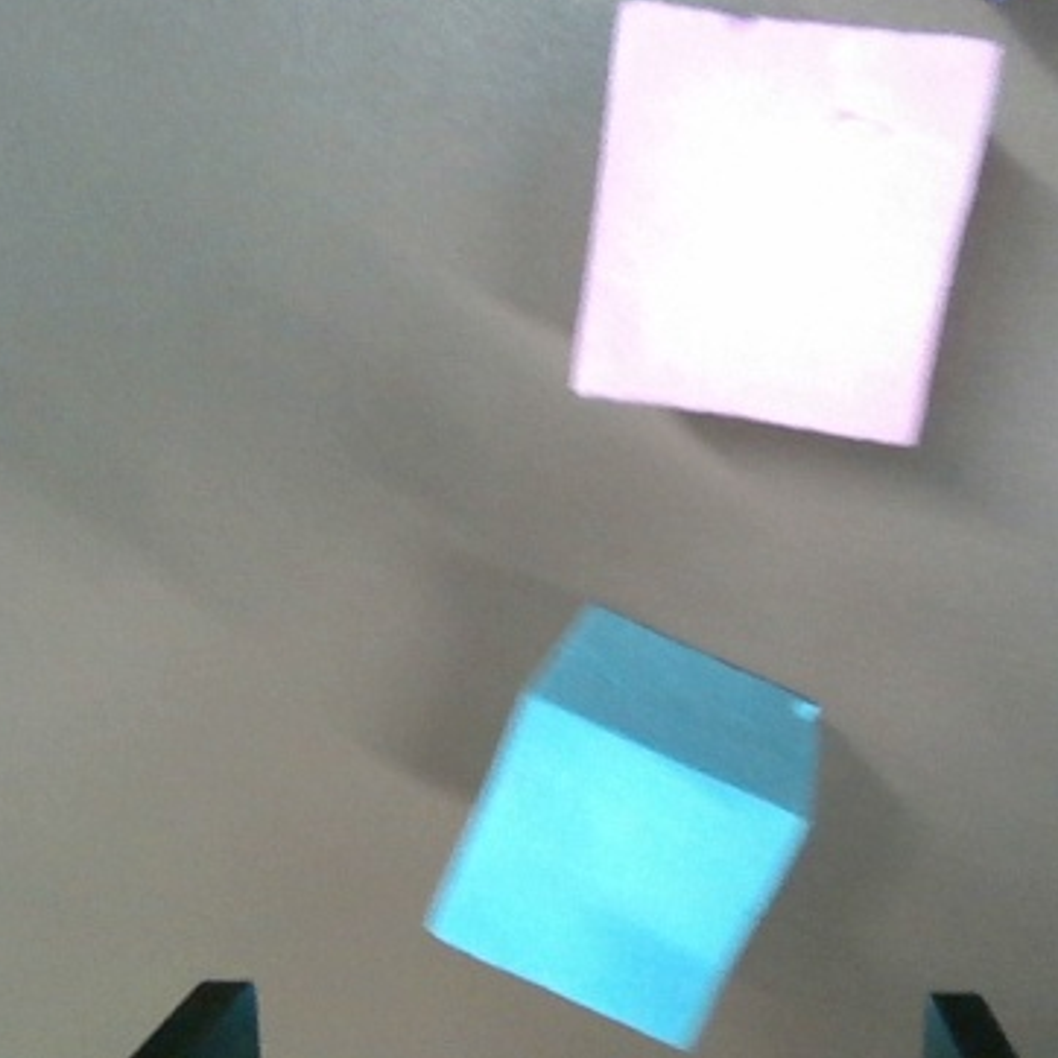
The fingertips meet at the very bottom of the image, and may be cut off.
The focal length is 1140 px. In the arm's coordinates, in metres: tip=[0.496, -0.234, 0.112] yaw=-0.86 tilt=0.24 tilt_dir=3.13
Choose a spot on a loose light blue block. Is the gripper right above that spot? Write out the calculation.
Loose light blue block: at (629, 860)
Spot straight below the gripper: (659, 862)
Error right in the picture ≈ -0.006 m
Error up in the picture ≈ 0.000 m
Picture right, in the arm's axes = (cos(yaw), sin(yaw)) = (cos(-0.86), sin(-0.86)) = (0.652, -0.758)
Picture up, in the arm's axes = (-sin(yaw), cos(yaw)) = (0.758, 0.652)
Move = error right × picture right + error up × picture up = -0.006 × (0.652, -0.758) + 0.000 × (0.758, 0.652) = (-0.004, 0.005) m
New position = tip + move = (0.496, -0.234) + (-0.004, 0.005) = (0.492, -0.229) m
Length of the move = √((-0.004)² + 0.005²) = 0.006 m
Lined up (within 0.02 m)? 0.006 < 0.02, so yes
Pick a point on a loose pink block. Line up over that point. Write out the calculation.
Loose pink block: at (790, 214)
Spot straight below the gripper: (659, 862)
Error right in the picture ≈ 0.024 m
Error up in the picture ≈ 0.119 m
Picture right, in the arm's axes = (cos(yaw), sin(yaw)) = (cos(-0.86), sin(-0.86)) = (0.652, -0.758)
Picture up, in the arm's axes = (-sin(yaw), cos(yaw)) = (0.758, 0.652)
Move = error right × picture right + error up × picture up = 0.024 × (0.652, -0.758) + 0.119 × (0.758, 0.652) = (0.106, 0.059) m
New position = tip + move = (0.496, -0.234) + (0.106, 0.059) = (0.602, -0.175) m
Length of the move = √(0.106² + 0.059²) = 0.121 m
Already lined up (within 0.02 m)? 0.121 ≥ 0.02, so no
